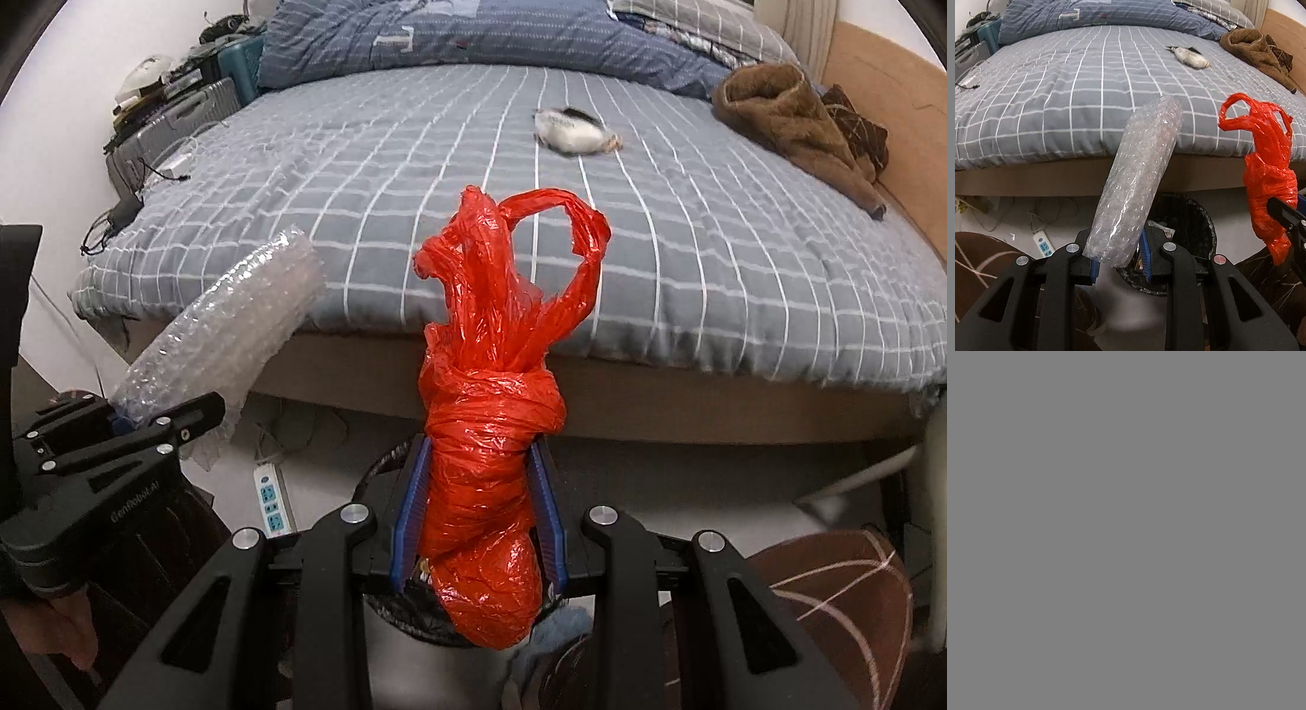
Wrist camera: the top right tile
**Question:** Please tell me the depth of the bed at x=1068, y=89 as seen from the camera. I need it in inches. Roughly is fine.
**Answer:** ~9 inches

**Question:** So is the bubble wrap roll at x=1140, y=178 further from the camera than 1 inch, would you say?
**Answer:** Yes

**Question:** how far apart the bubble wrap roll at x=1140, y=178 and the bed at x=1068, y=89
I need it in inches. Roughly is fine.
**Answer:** ~9 inches

